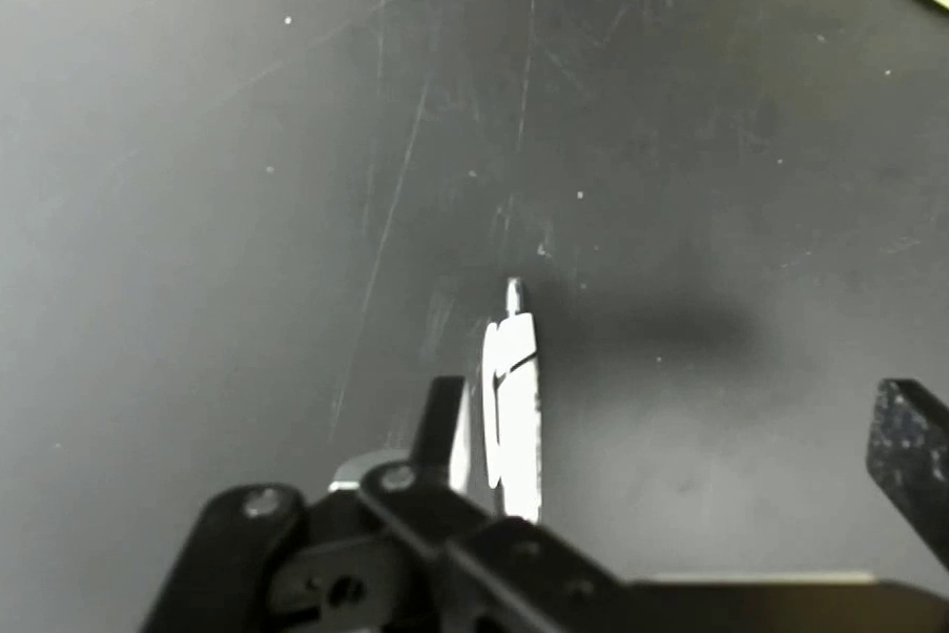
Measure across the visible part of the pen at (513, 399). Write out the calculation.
Physical size ≈ 1.5 cm
Endpoints: (484, 401), (538, 399)
Size in pixels = √((538 - 484)² + (401 - 399)²) = 54 px
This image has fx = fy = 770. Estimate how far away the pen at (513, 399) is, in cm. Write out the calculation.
Depth = focal length × physical size / size in pixels = 770 × 1.5 / 54 = 21.4 cm
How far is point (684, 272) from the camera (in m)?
0.218
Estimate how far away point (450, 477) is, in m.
0.125
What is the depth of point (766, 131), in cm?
21.7
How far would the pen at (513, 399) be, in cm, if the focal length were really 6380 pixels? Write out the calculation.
Depth = focal length × physical size / size in pixels = 6380 × 1.5 / 54 = 177.2 cm
